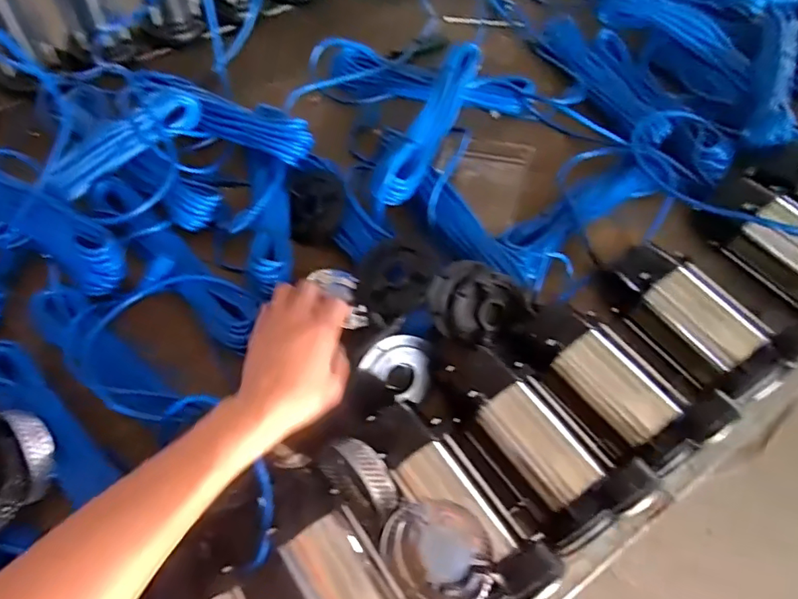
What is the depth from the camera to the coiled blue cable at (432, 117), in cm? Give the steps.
Opposite edges: (478, 46), (375, 209)
True span parallel to the image plane ≈ 30.3 cm
Span in pixels = √((478 − 375)² + (209 − 46)²) = 193 px
Focal length ≈ 520 px
Distance from the camera = focal length × true span ÷ span in pixels = 520 × 30.3 ÷ 193 = 81.6 cm
